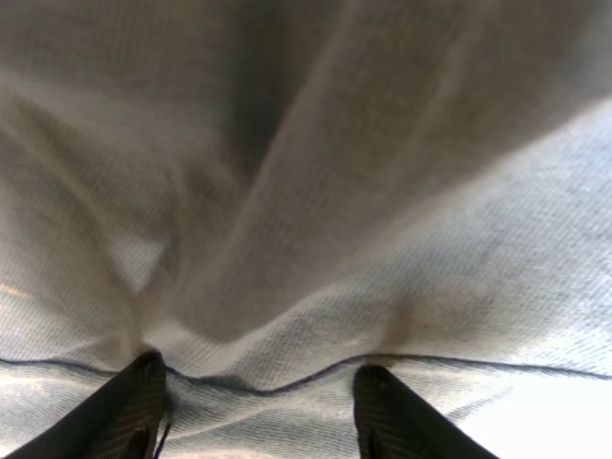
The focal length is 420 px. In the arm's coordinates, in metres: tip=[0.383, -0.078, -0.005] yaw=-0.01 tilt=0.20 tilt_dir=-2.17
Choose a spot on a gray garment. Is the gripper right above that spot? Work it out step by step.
Gray garment: pixel (274, 189)
Spot straight below the gripper: (260, 373)
Gap right in the picture ≈ 0.003 m
Gap up in the picture ≈ 0.049 m
Picture right, in the arm's axes = (cos(yaw), sin(yaw)) = (cos(-0.01), sin(-0.01)) = (1.000, -0.010)
Picture up, in the arm's axes = (-sin(yaw), cos(yaw)) = (0.010, 1.000)
Move = gap right × picture right + gap up × picture up = 0.003 × (1.000, -0.010) + 0.049 × (0.010, 1.000) = (0.003, 0.049) m
Goal = tip + move = (0.383, -0.078) + (0.003, 0.049) = (0.386, -0.029) m
Length of the move = √(0.003² + 0.049²) = 0.049 m
Lined up (within 0.02 m)? 0.049 ≥ 0.02, so no
